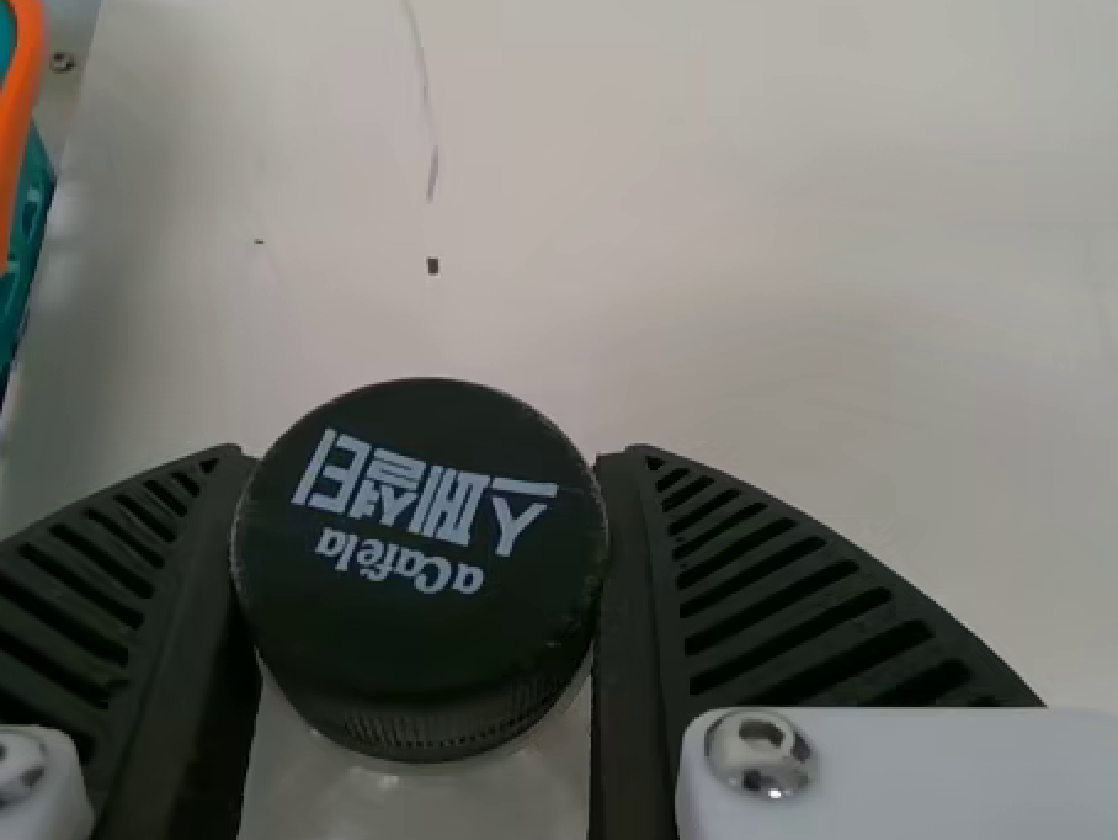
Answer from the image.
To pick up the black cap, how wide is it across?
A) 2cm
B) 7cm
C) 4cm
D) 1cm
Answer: C) 4cm
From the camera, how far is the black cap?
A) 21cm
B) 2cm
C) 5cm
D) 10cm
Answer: D) 10cm
